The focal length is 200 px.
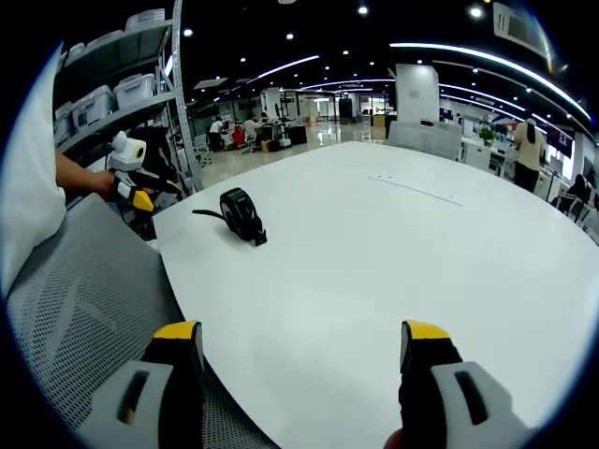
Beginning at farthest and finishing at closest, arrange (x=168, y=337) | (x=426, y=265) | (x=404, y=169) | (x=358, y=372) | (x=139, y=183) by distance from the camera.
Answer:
1. (x=404, y=169)
2. (x=139, y=183)
3. (x=426, y=265)
4. (x=358, y=372)
5. (x=168, y=337)

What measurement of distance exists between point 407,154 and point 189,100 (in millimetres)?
6536

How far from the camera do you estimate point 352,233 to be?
340mm

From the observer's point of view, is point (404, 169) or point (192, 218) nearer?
point (192, 218)

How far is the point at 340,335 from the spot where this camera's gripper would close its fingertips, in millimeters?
89

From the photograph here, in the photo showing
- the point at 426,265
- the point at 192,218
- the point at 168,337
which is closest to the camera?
the point at 168,337

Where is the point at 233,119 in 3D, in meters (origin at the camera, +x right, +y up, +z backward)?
(-2.200, 3.566, -5.245)

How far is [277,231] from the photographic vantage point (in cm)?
36.7

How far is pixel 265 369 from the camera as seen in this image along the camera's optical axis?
16.2 cm

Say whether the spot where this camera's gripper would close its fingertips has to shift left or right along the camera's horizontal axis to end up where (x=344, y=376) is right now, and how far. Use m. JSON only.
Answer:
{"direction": "right", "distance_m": 0.036}

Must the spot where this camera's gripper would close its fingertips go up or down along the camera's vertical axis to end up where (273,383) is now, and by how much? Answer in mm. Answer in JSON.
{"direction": "down", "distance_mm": 86}

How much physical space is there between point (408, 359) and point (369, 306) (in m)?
0.150

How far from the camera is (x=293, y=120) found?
482.4cm

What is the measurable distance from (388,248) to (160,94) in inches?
46.74

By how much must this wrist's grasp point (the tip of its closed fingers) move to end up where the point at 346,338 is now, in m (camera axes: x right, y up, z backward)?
(0.042, -0.052, -0.061)

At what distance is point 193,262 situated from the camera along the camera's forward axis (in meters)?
0.313

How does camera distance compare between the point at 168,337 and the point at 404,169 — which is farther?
the point at 404,169

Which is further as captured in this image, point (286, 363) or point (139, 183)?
point (139, 183)

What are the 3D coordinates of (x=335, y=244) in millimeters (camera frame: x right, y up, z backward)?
(52, -20, -318)

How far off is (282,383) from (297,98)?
22.343 feet

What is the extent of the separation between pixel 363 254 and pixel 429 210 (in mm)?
225

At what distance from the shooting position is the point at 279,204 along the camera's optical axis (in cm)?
46.3

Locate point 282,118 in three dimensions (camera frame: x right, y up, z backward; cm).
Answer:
(-57.7, 312.4, -477.5)

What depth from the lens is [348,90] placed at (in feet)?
17.226

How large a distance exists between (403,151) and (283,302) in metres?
1.002

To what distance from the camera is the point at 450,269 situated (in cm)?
23.6

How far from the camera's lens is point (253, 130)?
4625mm
